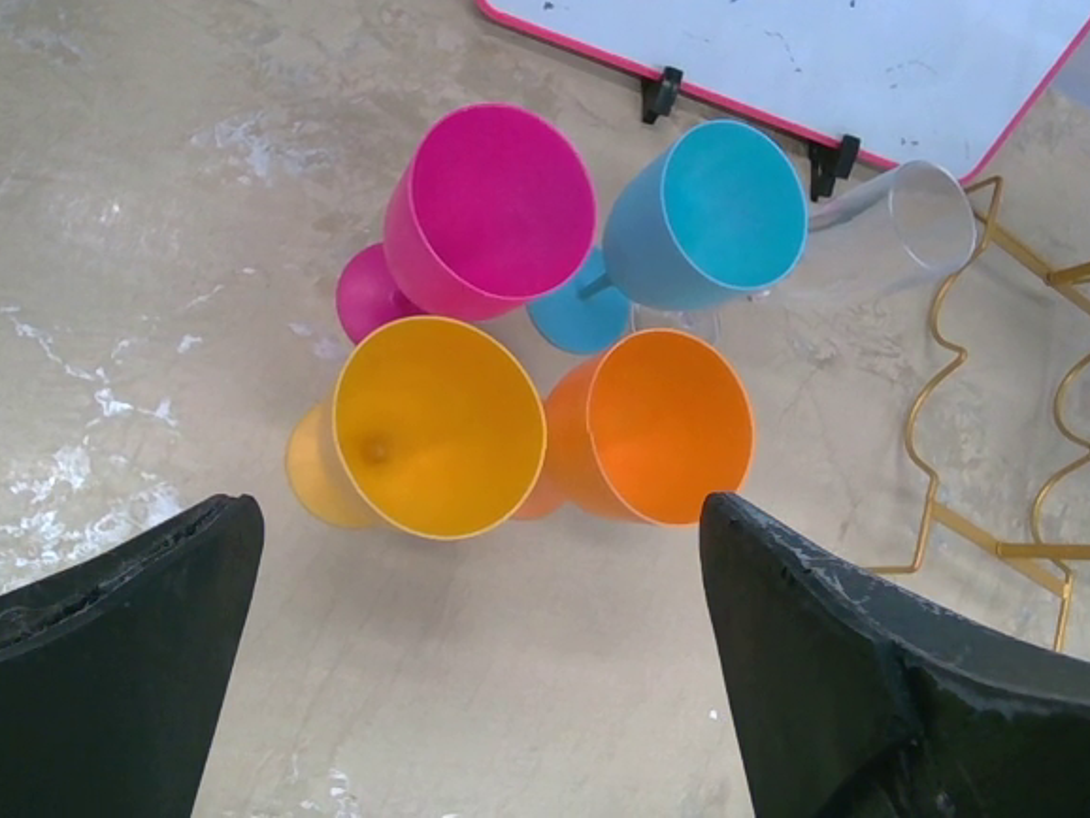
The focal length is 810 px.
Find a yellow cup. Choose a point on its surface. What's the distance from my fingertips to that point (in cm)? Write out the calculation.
Where the fingertips would meet: pixel (476, 510), depth ≈ 14.8 cm
Yellow cup: pixel (415, 451), depth ≈ 40.2 cm
Forward = object depth - fingertip depth = 40.2 - 14.8 = 25.4 cm
Right of the fingertips ≈ -4.4 cm
Down from the fingertips ≈ 1.4 cm
Total distance = √(forward² + right² + down²) = √(25.4² + (-4.4)² + 1.4²) = 25.8 cm
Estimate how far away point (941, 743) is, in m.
0.066
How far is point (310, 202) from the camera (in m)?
0.468
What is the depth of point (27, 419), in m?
0.394
